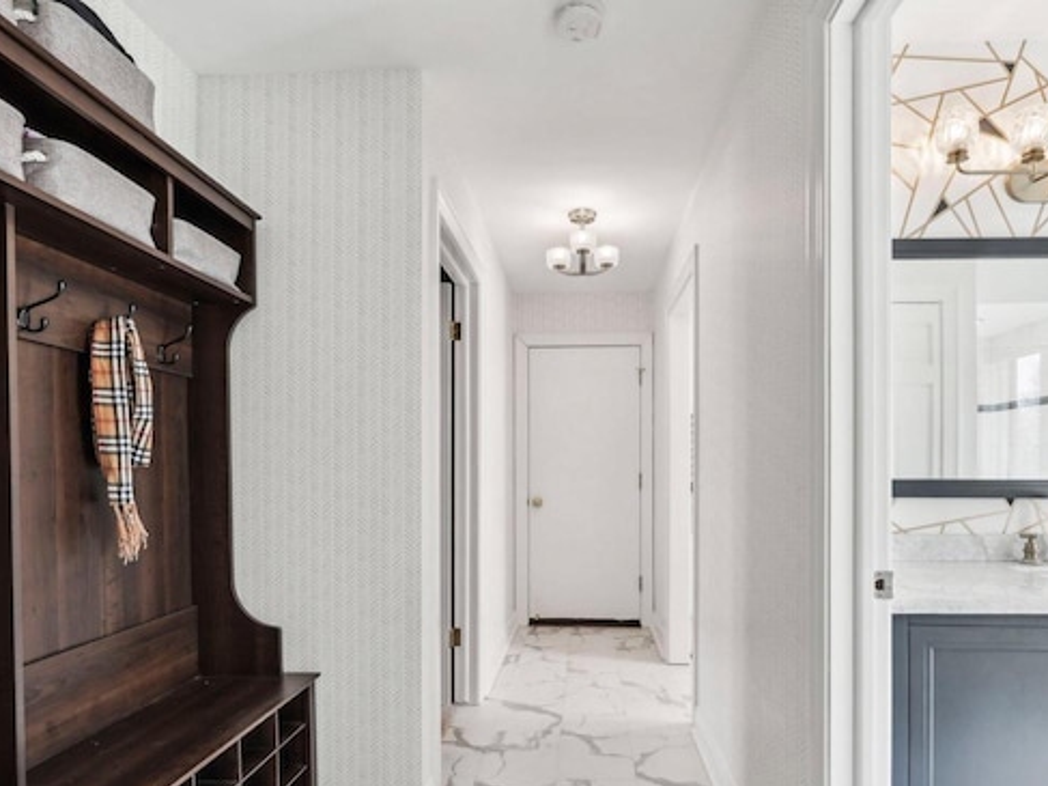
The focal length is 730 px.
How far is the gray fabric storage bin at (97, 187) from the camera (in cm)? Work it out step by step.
Edge pixels: (24, 151), (153, 217)
Real span ≈ 28.6 cm
Apparent span = sqrt((153 - 24)^2 + (217 - 151)^2) = 145 px
Distance from the camera = focal length * real span / apparent span = 730 * 28.6 / 145 = 144.0 cm
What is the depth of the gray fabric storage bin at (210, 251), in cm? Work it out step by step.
Edge pixels: (172, 235), (239, 272)
Real span ≈ 20.0 cm
Apparent span = sqrt((239 - 172)^2 + (272 - 235)^2) = 77 px
Distance from the camera = focal length * real span / apparent span = 730 * 20.0 / 77 = 189.6 cm
